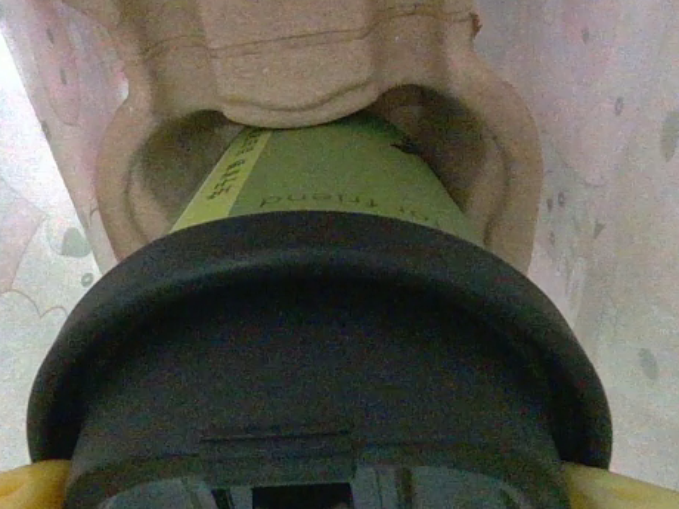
Is the cardboard holder at (306,31) nearer the camera than the coffee cup at (321,372), or is it the reverse?
the coffee cup

Tell me the distance from the viewpoint to pixel (607,288). Round it.
8 in

What is the depth value of pixel (564,9)? Round it.
6 in

camera to pixel (135,194) distance pls
Round it.
6 in

Need to know the nearer one: pixel (372,83) or pixel (573,142).
pixel (372,83)

Can you measure pixel (669,2) to the cardboard holder at (306,31)? Round it.
4 in

